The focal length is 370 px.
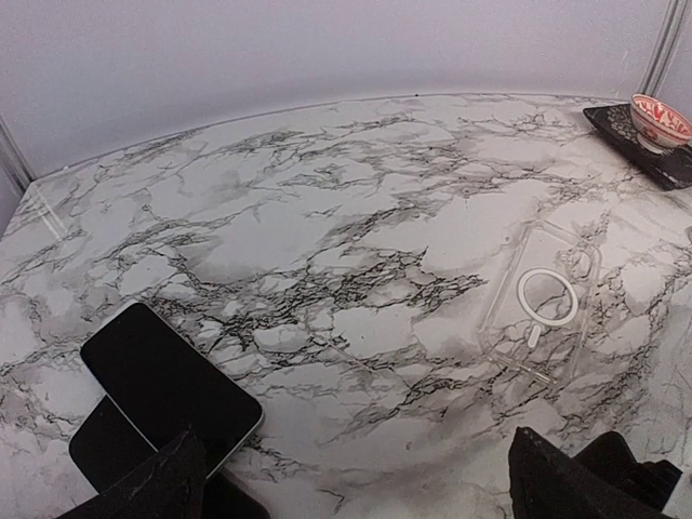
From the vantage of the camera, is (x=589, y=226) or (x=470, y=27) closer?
(x=589, y=226)

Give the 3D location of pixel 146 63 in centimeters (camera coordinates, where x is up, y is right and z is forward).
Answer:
(26.9, -27.2, 37.8)

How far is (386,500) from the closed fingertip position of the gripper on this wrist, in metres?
0.13

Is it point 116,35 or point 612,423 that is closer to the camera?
point 612,423

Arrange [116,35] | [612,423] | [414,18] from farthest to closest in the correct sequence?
[414,18] > [116,35] > [612,423]

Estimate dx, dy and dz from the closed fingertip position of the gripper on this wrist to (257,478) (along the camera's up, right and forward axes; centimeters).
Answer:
(-7.6, -5.9, 10.0)

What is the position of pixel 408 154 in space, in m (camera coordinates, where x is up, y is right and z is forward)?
(0.125, 0.061, 0.388)

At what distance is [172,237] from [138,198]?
0.09 metres

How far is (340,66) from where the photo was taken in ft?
1.49

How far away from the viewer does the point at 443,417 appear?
21.6 cm

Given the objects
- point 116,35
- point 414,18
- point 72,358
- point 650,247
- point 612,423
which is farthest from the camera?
point 414,18

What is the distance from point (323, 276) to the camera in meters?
0.29

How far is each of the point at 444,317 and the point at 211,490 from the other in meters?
0.20

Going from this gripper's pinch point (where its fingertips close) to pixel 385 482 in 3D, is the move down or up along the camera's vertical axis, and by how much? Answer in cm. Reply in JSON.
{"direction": "down", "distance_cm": 7.6}

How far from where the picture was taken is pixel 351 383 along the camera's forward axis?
233 mm

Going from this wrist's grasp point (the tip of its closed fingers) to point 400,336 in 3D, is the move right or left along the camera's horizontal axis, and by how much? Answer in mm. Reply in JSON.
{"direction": "right", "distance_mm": 33}

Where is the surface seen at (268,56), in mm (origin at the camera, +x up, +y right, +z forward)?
(279, -112, 422)

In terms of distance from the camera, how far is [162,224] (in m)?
0.33

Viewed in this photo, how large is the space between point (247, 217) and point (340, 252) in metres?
0.10

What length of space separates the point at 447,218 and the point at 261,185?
0.614 feet

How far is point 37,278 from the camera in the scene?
29.1cm

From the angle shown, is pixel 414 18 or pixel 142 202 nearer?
pixel 142 202

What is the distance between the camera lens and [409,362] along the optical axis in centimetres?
24.1

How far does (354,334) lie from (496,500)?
149 millimetres

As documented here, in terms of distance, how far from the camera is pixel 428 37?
17.39 inches

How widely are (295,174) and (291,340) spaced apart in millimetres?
188

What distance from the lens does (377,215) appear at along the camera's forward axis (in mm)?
328
